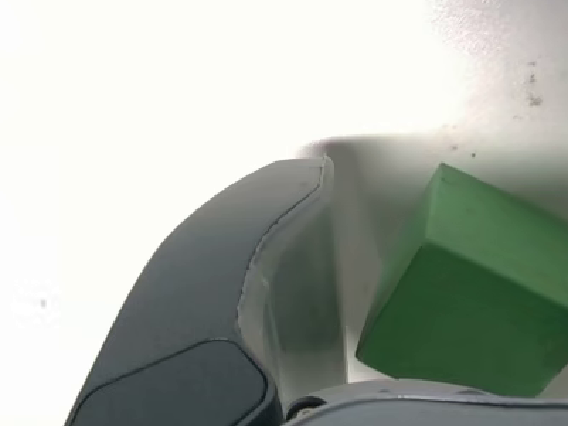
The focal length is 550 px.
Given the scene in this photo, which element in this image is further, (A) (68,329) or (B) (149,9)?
(A) (68,329)

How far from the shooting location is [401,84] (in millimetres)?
135

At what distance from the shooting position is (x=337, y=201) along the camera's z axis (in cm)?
15.8

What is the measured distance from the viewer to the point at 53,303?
21.9 cm

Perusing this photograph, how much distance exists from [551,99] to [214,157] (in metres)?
0.092

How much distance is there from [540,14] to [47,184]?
157 mm

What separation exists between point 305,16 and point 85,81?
7.0 centimetres

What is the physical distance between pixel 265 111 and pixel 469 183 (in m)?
0.057

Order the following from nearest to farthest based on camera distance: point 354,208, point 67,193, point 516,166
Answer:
point 516,166
point 354,208
point 67,193

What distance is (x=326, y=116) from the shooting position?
146 mm

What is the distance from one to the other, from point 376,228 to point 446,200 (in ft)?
0.120

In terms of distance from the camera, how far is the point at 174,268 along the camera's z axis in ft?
0.294

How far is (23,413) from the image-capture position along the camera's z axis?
0.868 feet

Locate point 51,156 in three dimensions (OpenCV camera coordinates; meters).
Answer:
(-0.074, -0.018, 0.183)

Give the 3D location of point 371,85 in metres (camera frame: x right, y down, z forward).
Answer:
(0.022, -0.032, 0.138)

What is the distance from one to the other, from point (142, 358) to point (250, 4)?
9.6cm

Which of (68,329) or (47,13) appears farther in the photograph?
(68,329)

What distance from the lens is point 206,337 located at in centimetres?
7.6

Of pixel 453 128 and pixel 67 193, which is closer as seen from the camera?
pixel 453 128

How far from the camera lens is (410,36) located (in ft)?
0.425

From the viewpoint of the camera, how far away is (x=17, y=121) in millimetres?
181

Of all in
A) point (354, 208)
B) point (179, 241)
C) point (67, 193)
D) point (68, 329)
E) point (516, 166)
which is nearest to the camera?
point (179, 241)

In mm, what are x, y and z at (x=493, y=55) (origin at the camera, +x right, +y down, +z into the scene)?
(49, -37, 125)
